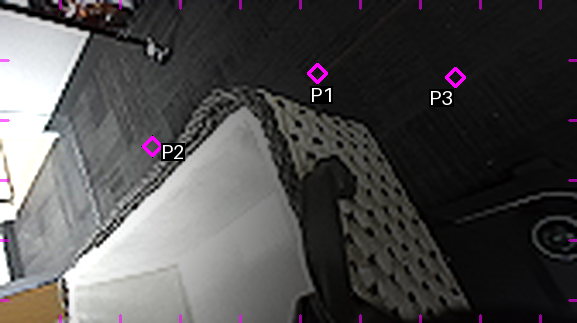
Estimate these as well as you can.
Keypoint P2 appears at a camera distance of 1373 millimetres.
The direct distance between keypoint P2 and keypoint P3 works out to 1208 millimetres.
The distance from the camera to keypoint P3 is 664 millimetres.
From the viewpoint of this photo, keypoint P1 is 863 millimetres away.
